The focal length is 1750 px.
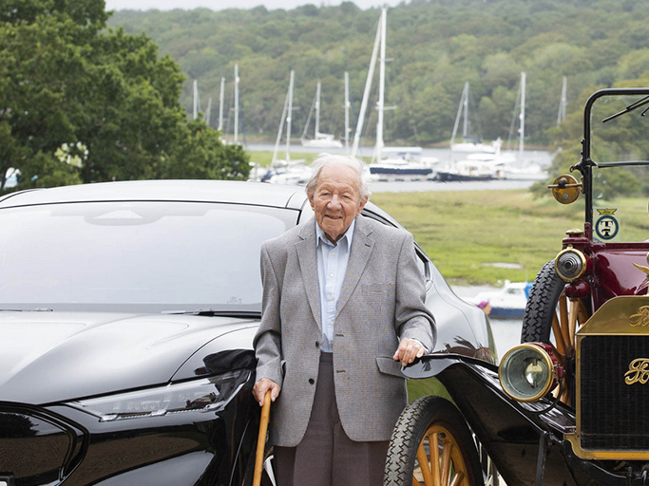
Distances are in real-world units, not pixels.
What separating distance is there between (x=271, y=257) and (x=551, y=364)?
47.0 inches

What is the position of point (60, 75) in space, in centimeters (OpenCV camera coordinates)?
(-814, -517, 5442)

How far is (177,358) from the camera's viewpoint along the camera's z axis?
20.7ft

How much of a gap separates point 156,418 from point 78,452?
0.29m

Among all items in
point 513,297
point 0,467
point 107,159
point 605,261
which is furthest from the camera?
point 513,297

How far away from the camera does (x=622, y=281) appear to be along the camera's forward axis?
777cm

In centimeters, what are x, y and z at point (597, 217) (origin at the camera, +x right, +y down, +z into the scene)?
(133, -12, 849)

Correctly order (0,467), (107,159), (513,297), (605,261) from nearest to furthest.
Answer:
(0,467) < (605,261) < (107,159) < (513,297)

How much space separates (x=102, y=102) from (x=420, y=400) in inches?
1954

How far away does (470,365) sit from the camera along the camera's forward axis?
6.87 metres

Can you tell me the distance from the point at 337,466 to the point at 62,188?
2310 millimetres

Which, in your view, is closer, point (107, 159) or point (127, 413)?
point (127, 413)

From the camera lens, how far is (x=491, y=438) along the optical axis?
7099 mm

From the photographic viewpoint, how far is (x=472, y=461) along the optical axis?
690cm

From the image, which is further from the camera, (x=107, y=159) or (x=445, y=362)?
(x=107, y=159)

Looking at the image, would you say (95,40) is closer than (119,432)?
No

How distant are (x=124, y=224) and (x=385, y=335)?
1566 millimetres

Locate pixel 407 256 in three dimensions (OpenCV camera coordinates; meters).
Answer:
(0.32, 0.05, 6.76)

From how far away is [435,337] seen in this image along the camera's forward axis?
6961mm

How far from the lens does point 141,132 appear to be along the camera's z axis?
5592cm

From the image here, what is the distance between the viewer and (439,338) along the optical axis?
300 inches

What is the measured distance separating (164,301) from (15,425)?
4.21 feet

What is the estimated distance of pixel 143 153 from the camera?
2194 inches
